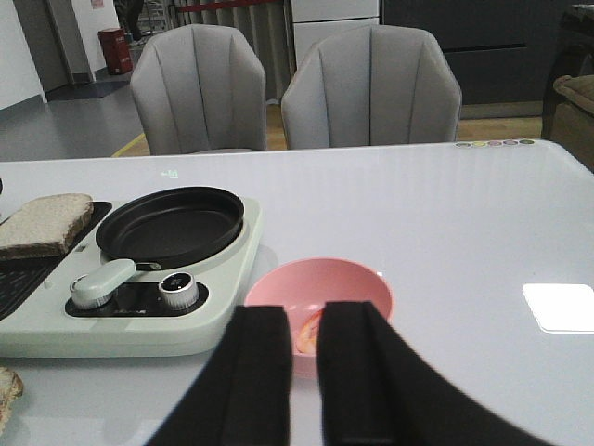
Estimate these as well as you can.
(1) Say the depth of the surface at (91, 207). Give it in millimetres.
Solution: 591mm
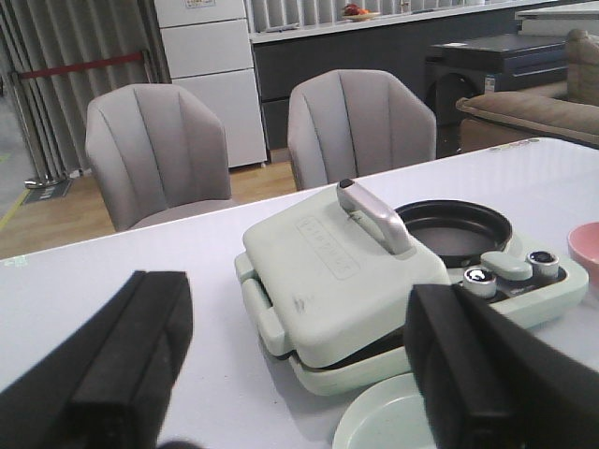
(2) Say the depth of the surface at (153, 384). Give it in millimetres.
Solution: 80mm
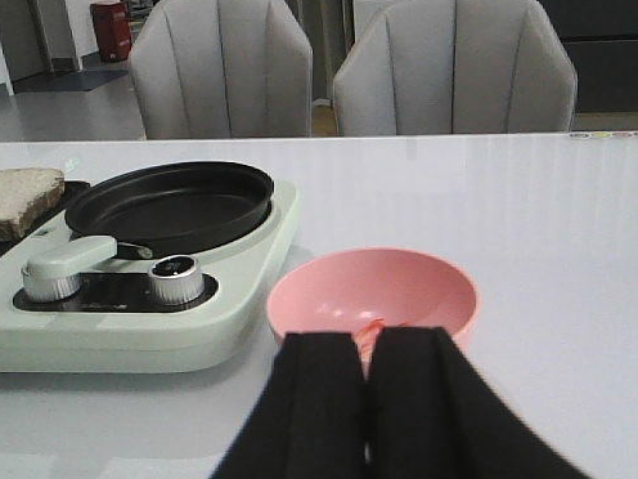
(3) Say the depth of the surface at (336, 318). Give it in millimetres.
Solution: 438mm
